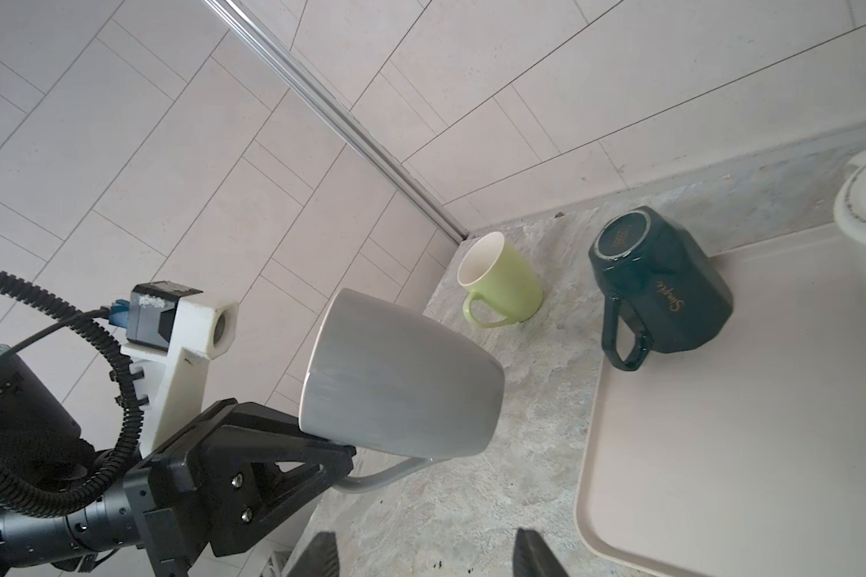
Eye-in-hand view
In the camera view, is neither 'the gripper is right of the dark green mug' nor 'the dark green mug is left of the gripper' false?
No
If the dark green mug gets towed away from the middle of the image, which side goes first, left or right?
Right
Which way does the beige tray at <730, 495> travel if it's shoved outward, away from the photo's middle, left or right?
Right
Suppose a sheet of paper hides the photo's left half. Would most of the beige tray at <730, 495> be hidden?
No
